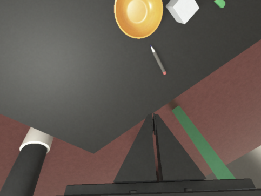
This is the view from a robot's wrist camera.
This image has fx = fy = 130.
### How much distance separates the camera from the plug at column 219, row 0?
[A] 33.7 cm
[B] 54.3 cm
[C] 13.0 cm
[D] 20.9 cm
A

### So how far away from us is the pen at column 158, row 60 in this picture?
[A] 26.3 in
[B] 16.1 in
B

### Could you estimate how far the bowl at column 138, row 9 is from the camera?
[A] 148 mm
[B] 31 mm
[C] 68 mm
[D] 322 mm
D

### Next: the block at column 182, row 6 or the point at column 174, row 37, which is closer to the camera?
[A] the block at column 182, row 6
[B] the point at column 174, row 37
A

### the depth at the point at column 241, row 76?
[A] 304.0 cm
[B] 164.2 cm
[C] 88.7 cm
B

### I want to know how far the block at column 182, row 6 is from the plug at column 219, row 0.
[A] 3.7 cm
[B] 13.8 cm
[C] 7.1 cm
B

